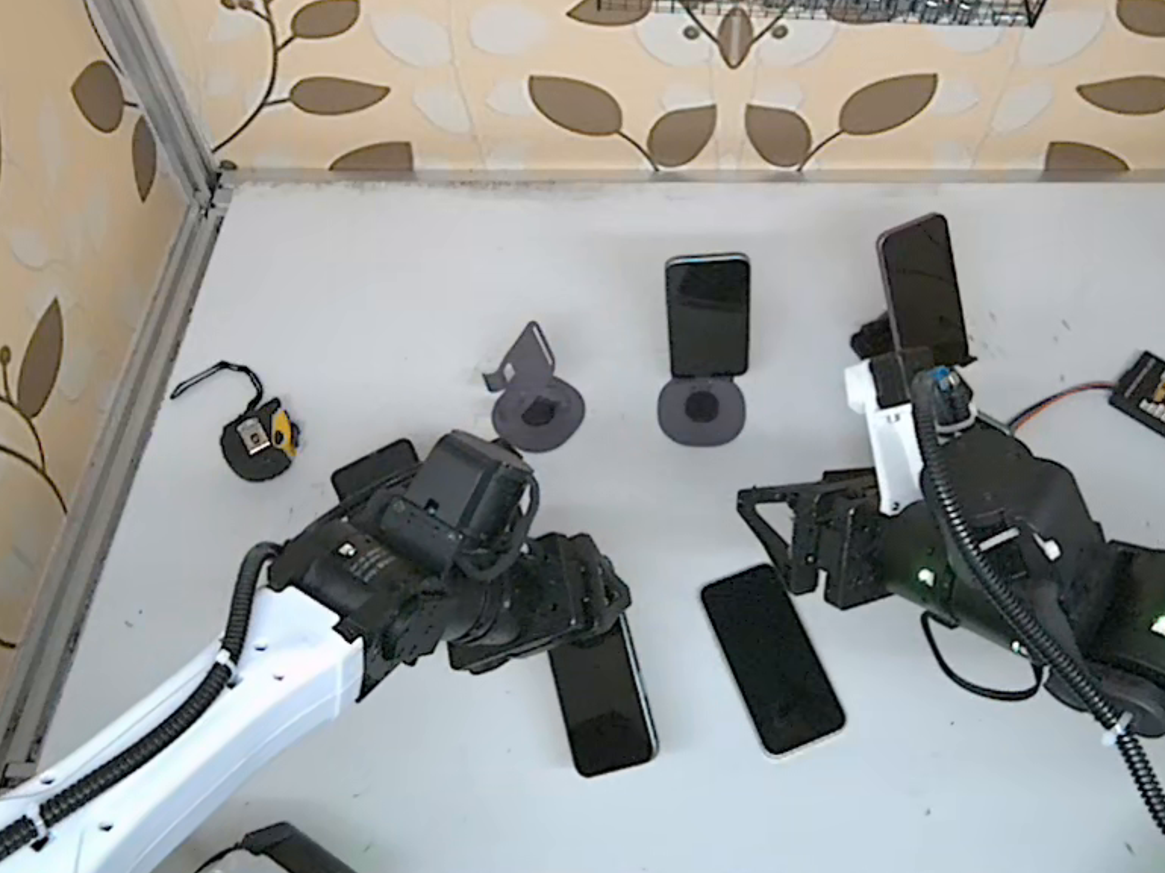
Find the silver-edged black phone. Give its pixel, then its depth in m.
(791, 700), 0.856 m
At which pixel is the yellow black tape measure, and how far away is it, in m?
(270, 437), 0.989 m
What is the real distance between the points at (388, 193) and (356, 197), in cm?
3.6
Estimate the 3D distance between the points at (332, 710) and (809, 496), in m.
0.275
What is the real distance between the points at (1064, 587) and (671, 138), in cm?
78.5
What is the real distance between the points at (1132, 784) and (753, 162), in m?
0.848
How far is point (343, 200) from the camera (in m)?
1.232
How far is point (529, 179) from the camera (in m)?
1.243
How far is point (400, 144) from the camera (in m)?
1.239
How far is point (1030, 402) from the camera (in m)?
1.042
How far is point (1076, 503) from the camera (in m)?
0.536
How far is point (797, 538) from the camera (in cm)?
63.7
